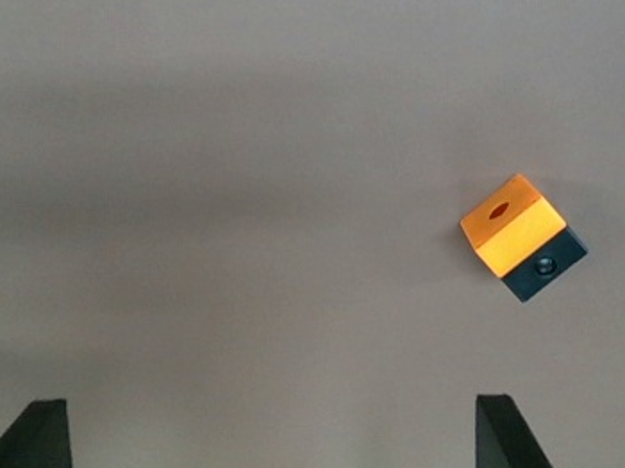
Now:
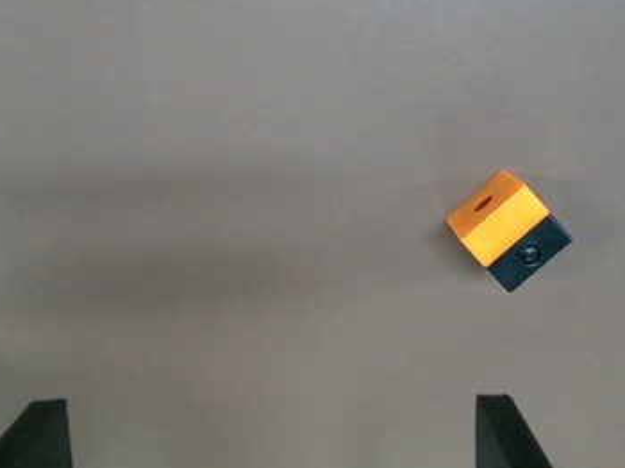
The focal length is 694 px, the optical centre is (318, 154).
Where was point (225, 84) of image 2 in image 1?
[236, 84]
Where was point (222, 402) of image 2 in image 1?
[232, 396]
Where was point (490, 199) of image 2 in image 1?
[505, 206]
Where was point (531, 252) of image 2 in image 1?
[546, 264]
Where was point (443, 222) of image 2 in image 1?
[457, 224]
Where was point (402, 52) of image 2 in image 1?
[419, 53]
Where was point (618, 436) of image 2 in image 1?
[624, 433]
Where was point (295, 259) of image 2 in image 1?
[306, 260]
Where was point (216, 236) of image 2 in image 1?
[227, 236]
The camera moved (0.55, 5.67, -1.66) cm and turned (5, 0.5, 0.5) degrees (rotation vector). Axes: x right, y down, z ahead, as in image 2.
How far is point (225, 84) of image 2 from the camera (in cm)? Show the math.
Match in image 1: (236, 84)
Lens distortion: small
Corrected for the turn = (236, 84) rotated by (-5, -0.5, -0.5) degrees = (230, 145)
Disparity in y = 145 - 84 = 61 px
Pixels from centre = 145 - 154 = -9 px
Depth = (focal length × move down - pixels from centre × move ahead) / disparity = (694 × 5.67 - (-9) × (-1.66)) / 61 = (3934.98 - 14.94) / 61 = 3920.04 / 61 = 64.3 cm
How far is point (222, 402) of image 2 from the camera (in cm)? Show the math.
Match in image 1: (232, 396)
Lens distortion: small
Corrected for the turn = (232, 396) rotated by (-5, -0.5, -0.5) degrees = (225, 467)
Disparity in y = 467 - 402 = 65 px
Pixels from centre = 467 - 154 = 313 px
Depth = (focal length × move down - pixels from centre × move ahead) / disparity = (694 × 5.67 - 313 × (-1.66)) / 65 = (3934.98 - (-519.58)) / 65 = 4454.56 / 65 = 68.5 cm
